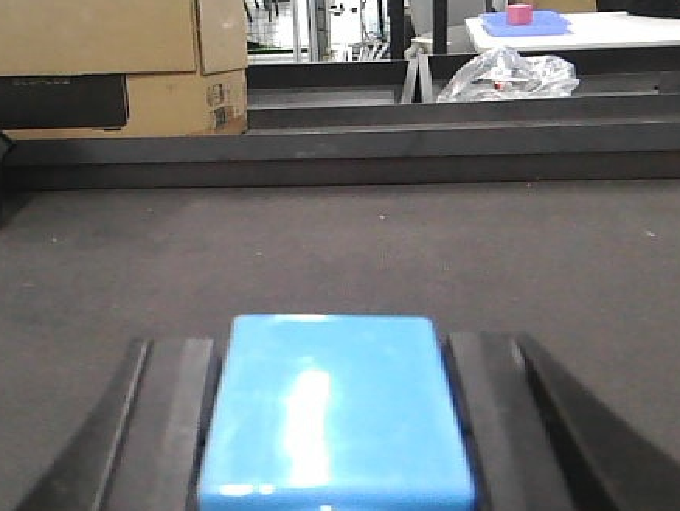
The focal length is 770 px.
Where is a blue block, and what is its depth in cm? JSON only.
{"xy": [336, 476], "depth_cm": 8.0}
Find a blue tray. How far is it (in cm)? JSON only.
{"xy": [547, 22], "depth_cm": 227.3}
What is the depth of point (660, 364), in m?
0.62
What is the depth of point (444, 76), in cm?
187.8
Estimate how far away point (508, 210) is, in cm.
92.3
